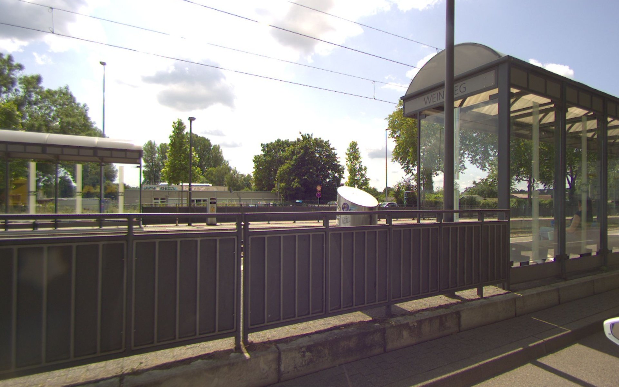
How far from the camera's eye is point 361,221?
10.9 feet

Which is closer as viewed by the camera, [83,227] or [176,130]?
[83,227]

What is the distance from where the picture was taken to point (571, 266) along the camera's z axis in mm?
4866

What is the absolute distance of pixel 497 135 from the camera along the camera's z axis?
4.01m

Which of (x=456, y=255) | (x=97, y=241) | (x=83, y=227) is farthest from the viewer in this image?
(x=83, y=227)

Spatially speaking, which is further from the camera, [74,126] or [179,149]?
[74,126]

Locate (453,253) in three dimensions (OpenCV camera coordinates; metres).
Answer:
(1.54, 0.61, 3.47)

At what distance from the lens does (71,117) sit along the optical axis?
34.6 metres

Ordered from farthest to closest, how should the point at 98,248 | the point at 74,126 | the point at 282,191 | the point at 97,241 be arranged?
the point at 282,191 > the point at 74,126 > the point at 97,241 > the point at 98,248

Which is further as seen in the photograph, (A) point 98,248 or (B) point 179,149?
(B) point 179,149

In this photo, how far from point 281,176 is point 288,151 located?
6.04 metres

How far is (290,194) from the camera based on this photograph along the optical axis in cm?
6296

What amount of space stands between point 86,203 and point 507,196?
198 feet

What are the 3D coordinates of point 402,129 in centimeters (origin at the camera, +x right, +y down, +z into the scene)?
(1032, -724, 3615)

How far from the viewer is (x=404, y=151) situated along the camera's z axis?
42244 mm

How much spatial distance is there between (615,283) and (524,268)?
2197mm

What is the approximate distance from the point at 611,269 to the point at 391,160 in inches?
1603

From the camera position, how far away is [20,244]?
8.91 meters

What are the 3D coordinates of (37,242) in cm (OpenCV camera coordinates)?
(-784, 128, 908)

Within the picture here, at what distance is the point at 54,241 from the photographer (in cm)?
927

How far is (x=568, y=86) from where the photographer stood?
4784mm

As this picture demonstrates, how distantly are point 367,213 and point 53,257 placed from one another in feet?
26.3

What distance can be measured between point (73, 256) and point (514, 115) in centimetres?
1038
